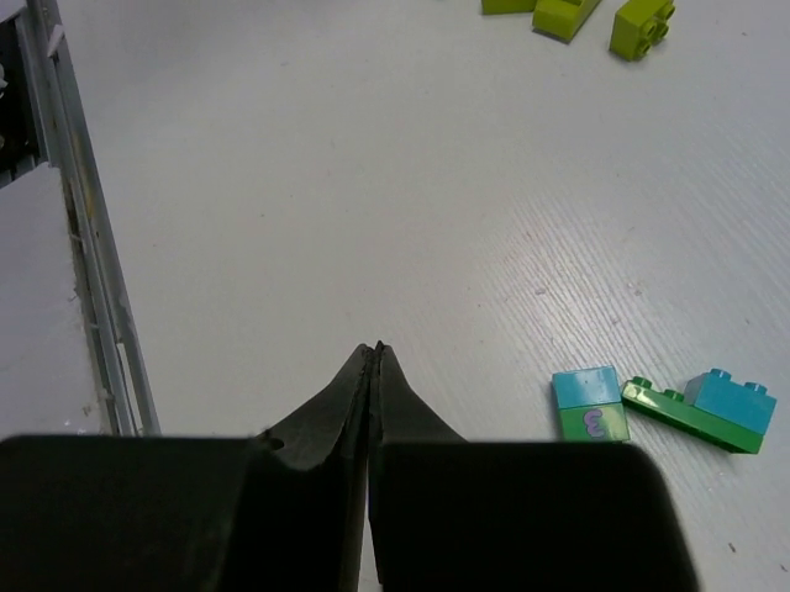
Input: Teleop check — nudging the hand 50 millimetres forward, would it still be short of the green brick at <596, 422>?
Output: no
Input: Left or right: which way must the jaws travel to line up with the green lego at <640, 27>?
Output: right
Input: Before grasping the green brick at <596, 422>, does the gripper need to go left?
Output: no
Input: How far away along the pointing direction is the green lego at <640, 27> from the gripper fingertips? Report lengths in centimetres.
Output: 24.6 centimetres
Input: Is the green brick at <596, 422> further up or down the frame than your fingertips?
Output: down
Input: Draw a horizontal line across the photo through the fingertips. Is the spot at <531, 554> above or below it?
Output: below
